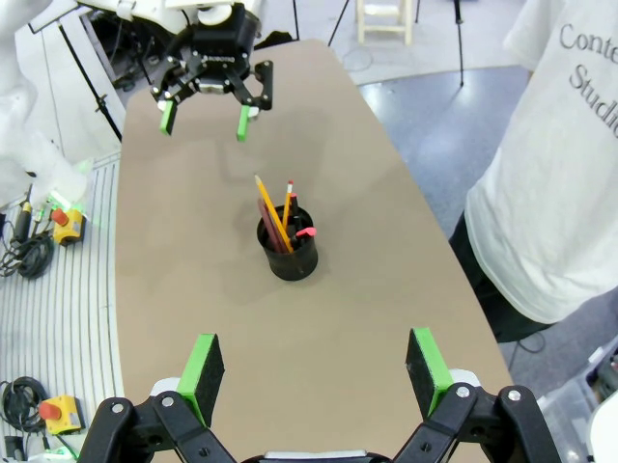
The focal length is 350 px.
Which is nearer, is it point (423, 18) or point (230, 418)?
point (230, 418)

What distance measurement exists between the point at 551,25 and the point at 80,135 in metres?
2.193

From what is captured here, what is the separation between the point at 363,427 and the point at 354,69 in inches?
96.08

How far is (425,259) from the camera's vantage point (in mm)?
562

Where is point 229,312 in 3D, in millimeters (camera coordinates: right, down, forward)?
(-129, 115, 551)

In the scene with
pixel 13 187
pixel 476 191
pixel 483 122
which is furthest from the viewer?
pixel 483 122

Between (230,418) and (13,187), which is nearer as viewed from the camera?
(230,418)

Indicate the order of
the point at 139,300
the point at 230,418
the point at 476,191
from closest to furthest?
the point at 230,418 < the point at 139,300 < the point at 476,191

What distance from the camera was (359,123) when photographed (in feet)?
2.387

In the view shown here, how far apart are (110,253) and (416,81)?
2.241 metres

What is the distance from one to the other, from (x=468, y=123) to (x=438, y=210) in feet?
2.460

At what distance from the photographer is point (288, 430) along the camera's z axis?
45.3 centimetres

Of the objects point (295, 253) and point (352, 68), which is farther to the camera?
point (352, 68)

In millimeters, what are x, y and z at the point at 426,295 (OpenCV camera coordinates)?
(186, 86, 531)

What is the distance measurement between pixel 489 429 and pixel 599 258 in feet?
1.583

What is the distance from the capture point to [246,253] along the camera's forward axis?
23.61 inches

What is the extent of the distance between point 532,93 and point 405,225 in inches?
12.34

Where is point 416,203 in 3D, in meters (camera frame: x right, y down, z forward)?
(0.196, -0.070, 0.616)

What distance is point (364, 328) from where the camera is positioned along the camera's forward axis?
1.697 ft

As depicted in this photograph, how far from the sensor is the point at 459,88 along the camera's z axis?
2.172m

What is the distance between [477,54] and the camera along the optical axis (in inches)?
93.19

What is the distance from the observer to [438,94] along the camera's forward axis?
215.0 cm

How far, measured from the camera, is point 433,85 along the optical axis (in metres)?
2.200
